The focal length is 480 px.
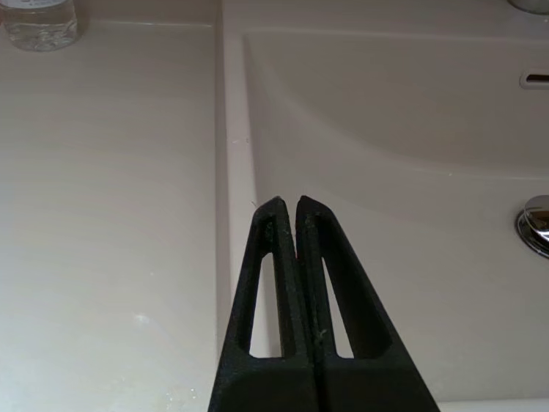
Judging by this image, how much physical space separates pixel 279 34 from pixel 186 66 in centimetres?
10.9

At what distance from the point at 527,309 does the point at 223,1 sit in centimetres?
38.1

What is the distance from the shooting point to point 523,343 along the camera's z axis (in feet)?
1.199

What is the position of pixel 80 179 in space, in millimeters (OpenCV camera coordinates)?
(-146, -19, 350)

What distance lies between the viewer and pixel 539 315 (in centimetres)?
38.6

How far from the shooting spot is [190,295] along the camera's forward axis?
0.289 metres

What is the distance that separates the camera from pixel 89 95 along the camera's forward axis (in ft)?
1.407

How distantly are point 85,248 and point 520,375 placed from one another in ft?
1.044

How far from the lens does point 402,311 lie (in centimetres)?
36.8

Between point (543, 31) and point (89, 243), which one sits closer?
point (89, 243)

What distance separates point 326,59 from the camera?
0.436m

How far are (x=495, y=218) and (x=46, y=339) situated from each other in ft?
1.317

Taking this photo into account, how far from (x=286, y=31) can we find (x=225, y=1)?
8.1cm

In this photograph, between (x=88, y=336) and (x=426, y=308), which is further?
(x=426, y=308)

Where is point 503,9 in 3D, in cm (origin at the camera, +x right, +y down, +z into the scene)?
(22.3, -19.2, 48.9)

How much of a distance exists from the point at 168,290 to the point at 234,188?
0.078 m

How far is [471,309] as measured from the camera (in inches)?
15.03

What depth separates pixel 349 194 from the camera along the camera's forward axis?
445 millimetres

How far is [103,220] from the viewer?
32.4 centimetres

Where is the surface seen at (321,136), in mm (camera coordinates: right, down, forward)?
(44, -66, 467)
